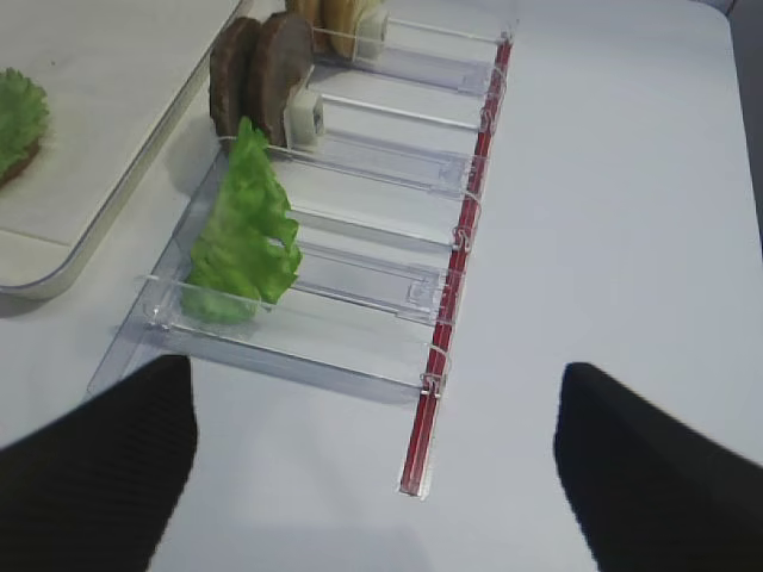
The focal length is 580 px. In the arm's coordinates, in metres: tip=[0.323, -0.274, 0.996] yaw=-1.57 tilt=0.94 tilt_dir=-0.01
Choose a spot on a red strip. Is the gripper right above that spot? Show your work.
Red strip: at (459, 250)
Where the gripper would land: (377, 531)
Offset right in the image ≈ 0.054 m
Offset up in the image ≈ 0.173 m
Image right, in the arm's axes = (cos(yaw), sin(yaw)) = (cos(-1.57), sin(-1.57)) = (0.001, -1.000)
Image up, in the arm's axes = (-sin(yaw), cos(yaw)) = (1.000, 0.001)
Move = offset right · image right + offset up · image up = 0.054 · (0.001, -1.000) + 0.173 · (1.000, 0.001) = (0.173, -0.054) m
Goal = tip + move = (0.323, -0.274) + (0.173, -0.054) = (0.496, -0.328) m
Distance to move = √(0.173² + (-0.054)²) = 0.181 m
Lined up (within 0.02 m)? 0.181 ≥ 0.02, so no
